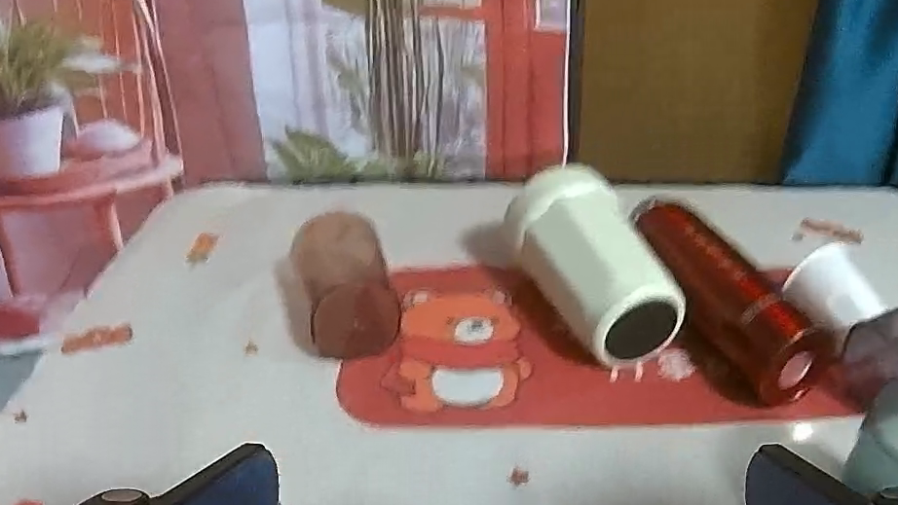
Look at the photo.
- required jaw opening for the red metallic cylinder bottle: 0.061 metres
- the red metallic cylinder bottle distance from viewpoint: 0.460 metres
